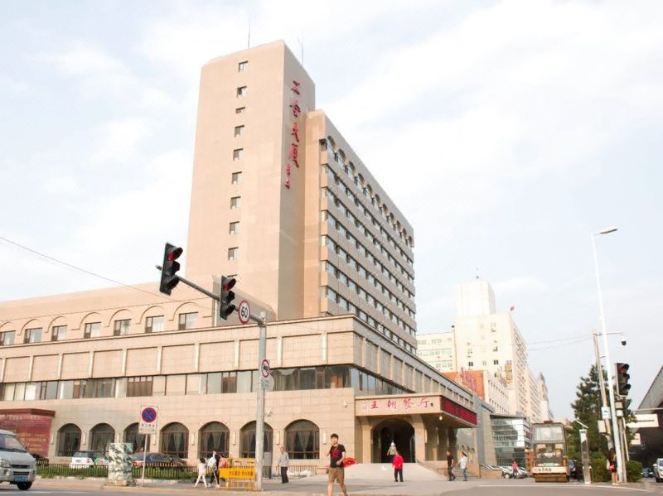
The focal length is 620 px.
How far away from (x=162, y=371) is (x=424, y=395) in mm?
21869

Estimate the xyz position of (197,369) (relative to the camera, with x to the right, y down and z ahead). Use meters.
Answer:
(-10.79, 9.82, 50.09)

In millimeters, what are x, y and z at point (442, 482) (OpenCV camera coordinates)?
(5999, 12717, 33688)

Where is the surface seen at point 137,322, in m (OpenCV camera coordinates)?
(-17.21, 6.63, 55.25)

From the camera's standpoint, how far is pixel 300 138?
66562 millimetres

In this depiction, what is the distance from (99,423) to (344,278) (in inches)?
1144

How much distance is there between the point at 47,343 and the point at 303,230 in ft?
87.7

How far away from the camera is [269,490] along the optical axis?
78.4 feet

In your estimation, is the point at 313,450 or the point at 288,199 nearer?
the point at 313,450

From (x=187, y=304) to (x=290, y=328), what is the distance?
10941mm

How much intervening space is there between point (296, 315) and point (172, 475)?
29.6 meters

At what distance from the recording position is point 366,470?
39.4 meters

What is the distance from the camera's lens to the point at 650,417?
39844 mm

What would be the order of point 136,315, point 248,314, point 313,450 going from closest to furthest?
point 248,314 → point 313,450 → point 136,315

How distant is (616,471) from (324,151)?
44765mm

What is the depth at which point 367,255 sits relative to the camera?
258 ft

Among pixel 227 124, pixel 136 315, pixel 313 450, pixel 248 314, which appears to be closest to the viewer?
pixel 248 314

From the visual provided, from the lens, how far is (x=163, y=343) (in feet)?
172

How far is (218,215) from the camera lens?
205 feet

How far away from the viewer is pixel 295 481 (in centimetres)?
3475

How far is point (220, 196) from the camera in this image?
207 feet

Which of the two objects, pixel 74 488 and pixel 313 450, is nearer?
pixel 74 488
